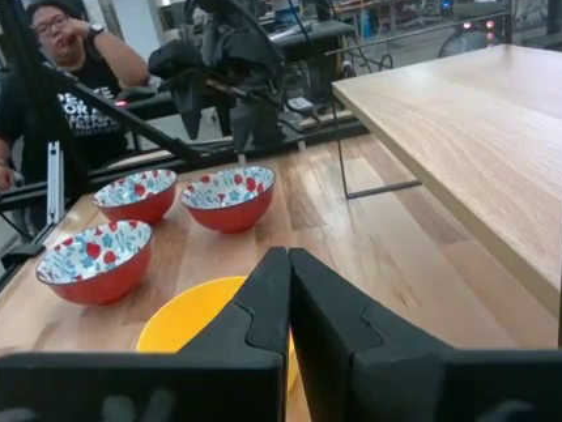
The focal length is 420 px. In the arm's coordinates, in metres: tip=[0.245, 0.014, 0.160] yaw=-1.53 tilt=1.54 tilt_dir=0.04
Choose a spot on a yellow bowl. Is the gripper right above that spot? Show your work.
Yellow bowl: pixel (194, 308)
Where the gripper would land: (304, 377)
Gap right in the image: about -0.078 m
Gap up in the image: about 0.183 m
Image right, in the arm's axes = (cos(yaw), sin(yaw)) = (cos(-1.53), sin(-1.53)) = (0.041, -0.999)
Image up, in the arm's axes = (-sin(yaw), cos(yaw)) = (0.999, 0.041)
Move = gap right * image right + gap up * image up = -0.078 * (0.041, -0.999) + 0.183 * (0.999, 0.041) = (0.180, 0.085) m
Goal = tip + move = (0.245, 0.014) + (0.180, 0.085) = (0.425, 0.099) m
Length of the move = sqrt(0.180^2 + 0.085^2) = 0.199 m
Lined up (within 0.02 m)? 0.199 >= 0.02, so no
